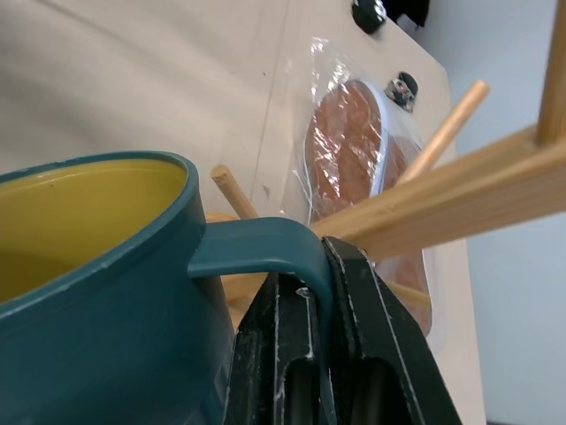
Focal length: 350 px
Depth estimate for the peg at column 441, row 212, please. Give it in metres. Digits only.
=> 0.125
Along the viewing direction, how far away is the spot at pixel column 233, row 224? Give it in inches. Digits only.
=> 3.2
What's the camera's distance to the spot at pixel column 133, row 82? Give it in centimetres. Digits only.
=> 30.2
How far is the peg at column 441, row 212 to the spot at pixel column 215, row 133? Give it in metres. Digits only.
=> 0.252
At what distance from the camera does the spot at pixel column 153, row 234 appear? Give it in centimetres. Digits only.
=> 6.5
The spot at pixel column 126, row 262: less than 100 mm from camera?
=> Yes
